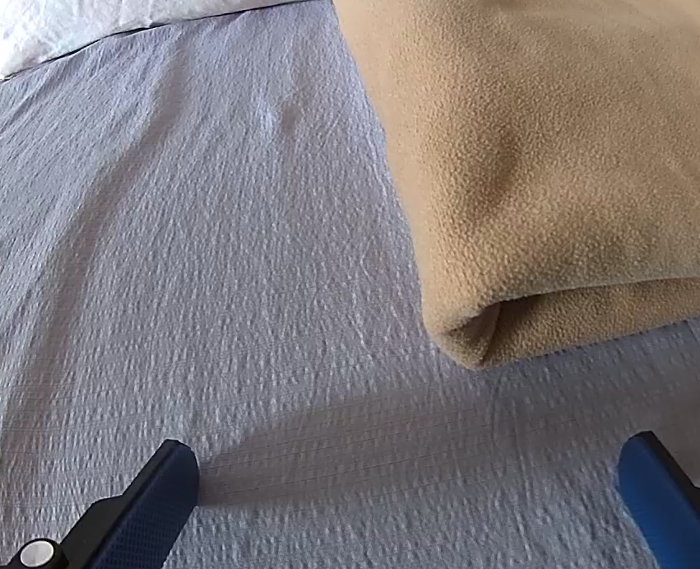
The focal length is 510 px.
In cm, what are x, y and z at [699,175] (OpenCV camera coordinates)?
(9.4, -3.1, 11.2)

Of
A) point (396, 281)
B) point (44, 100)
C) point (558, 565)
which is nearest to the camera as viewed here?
point (558, 565)

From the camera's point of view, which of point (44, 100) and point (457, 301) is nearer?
point (457, 301)

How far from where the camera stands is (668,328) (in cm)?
13.2

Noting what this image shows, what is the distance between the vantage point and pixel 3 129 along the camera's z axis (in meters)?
0.263

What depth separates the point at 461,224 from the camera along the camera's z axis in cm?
10.9

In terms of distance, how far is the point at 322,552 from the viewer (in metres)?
0.106

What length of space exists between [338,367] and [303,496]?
3.7 centimetres

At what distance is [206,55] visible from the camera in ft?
0.870

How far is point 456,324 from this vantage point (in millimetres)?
109

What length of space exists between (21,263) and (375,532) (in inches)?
6.67

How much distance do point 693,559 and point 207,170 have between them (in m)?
0.200

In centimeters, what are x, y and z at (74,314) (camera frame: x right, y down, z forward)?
(-9.5, 0.9, 15.7)

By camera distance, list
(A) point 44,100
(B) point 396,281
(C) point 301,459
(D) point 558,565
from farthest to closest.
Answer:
(A) point 44,100 > (B) point 396,281 > (C) point 301,459 > (D) point 558,565

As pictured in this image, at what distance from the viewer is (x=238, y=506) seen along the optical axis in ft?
0.375

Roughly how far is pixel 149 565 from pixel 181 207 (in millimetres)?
131

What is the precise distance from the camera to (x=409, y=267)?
15.5 cm

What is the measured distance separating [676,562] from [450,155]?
0.336ft

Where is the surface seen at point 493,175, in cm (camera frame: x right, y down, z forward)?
(3.3, -2.6, 11.3)

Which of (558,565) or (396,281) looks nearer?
(558,565)

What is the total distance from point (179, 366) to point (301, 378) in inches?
1.46

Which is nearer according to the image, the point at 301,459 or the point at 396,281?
the point at 301,459

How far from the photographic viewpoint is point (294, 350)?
0.461 feet
